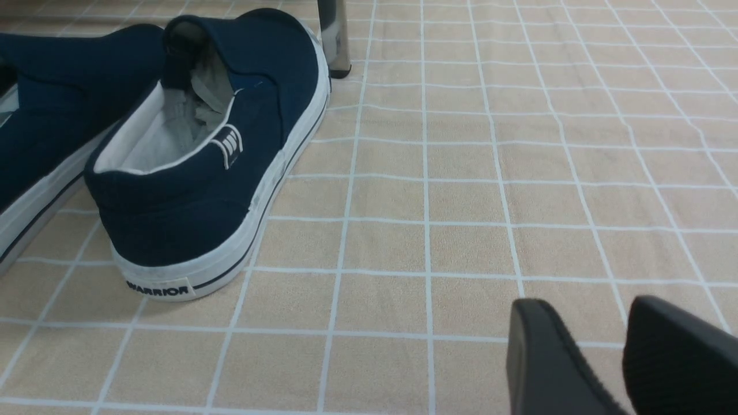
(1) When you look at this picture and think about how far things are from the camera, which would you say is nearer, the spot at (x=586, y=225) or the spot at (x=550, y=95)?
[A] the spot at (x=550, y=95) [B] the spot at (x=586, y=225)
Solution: B
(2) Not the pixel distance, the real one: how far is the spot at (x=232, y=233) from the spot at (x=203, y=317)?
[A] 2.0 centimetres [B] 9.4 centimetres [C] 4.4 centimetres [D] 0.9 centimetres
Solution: C
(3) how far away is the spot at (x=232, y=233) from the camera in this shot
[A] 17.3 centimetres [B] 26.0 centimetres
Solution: B
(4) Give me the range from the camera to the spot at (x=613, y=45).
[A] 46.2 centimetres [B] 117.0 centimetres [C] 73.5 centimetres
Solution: A
